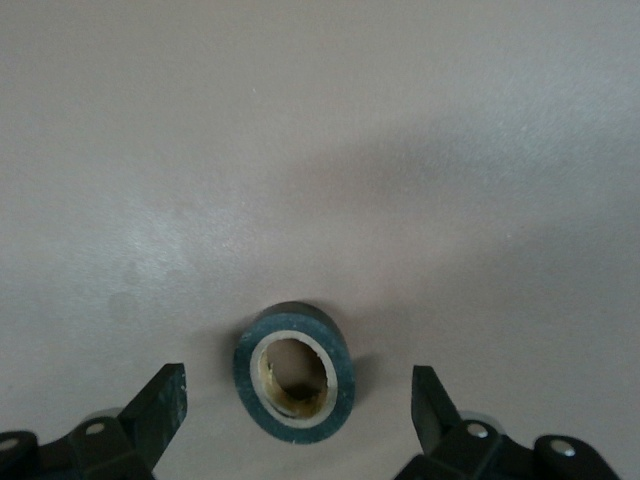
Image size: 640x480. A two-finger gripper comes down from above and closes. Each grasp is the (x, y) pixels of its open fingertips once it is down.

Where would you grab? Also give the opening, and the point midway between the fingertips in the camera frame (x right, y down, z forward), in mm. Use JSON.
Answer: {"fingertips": [[215, 344], [379, 382]], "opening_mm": 72, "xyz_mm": [-11, 52, 167]}

